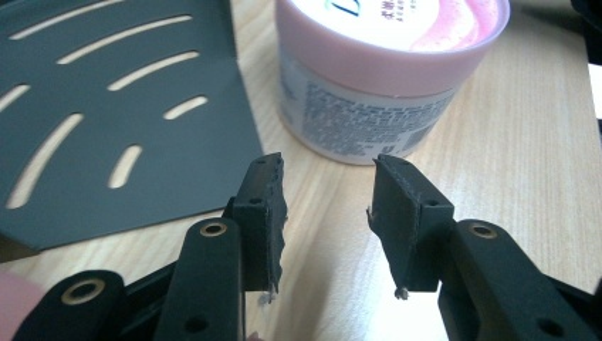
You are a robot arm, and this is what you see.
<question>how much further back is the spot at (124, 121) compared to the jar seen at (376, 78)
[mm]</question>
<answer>53</answer>
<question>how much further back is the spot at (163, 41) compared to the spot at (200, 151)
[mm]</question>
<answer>42</answer>
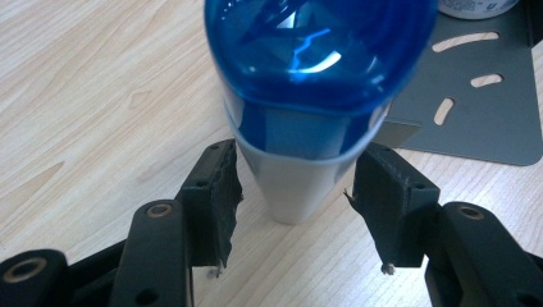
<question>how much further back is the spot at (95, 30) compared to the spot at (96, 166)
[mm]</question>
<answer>41</answer>
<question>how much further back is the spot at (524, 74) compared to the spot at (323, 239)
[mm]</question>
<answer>29</answer>
